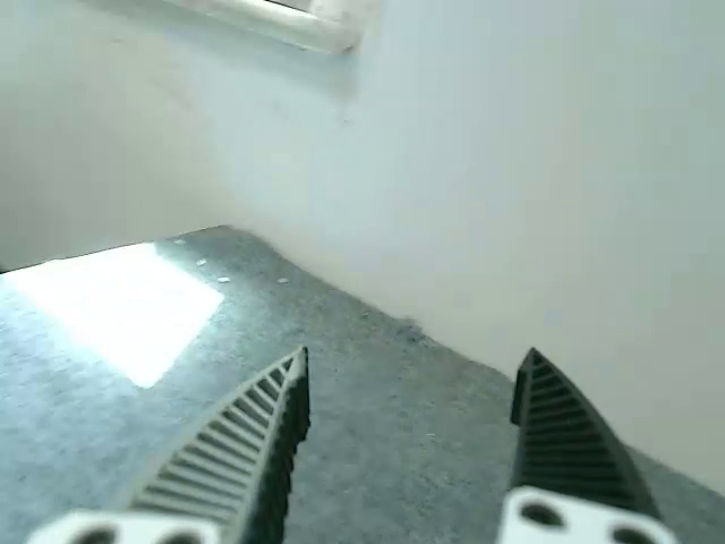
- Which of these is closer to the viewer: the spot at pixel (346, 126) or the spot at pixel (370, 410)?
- the spot at pixel (370, 410)
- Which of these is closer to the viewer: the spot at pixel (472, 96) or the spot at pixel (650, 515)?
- the spot at pixel (650, 515)
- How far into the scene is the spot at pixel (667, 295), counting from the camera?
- 44.4 centimeters
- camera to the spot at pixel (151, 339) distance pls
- 42.1 centimeters
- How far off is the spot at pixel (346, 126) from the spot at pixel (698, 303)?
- 36.8 centimeters
